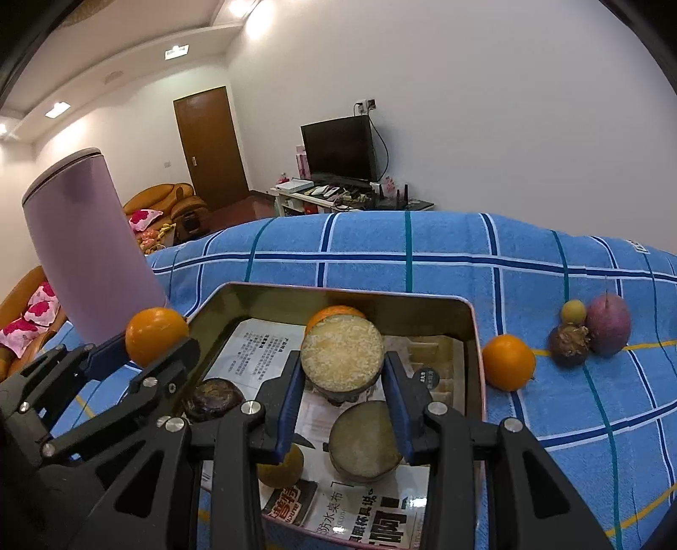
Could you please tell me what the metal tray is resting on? A blue striped cloth
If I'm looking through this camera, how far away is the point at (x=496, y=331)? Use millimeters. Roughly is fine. 183 mm
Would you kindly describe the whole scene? A black gripper reaches over a newspaper-lined tray holding round pieces of produce, on a surface covered with a blue striped cloth. More fruit and a tall light purple container sit around the tray. Behind them is a room with brown leather seating, a wooden door and a television on a cluttered stand.
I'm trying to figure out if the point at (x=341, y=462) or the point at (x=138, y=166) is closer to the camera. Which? The point at (x=341, y=462)
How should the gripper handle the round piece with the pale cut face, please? Hold it gently by its sides with light, even pressure so the soft cut face isn't crushed.
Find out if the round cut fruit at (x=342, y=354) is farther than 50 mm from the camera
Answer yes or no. Yes
